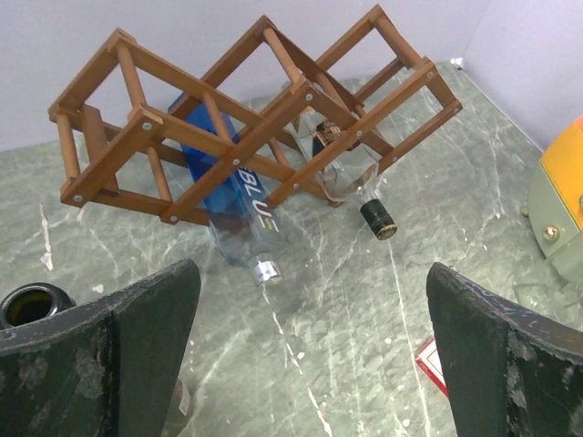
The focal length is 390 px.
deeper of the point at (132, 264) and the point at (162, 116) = The point at (132, 264).
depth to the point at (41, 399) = 7.1 cm.
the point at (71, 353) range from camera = 7.8 cm.
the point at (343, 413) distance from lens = 43.7 cm.
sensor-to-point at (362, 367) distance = 46.7 cm.
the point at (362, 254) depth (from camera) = 55.7 cm.
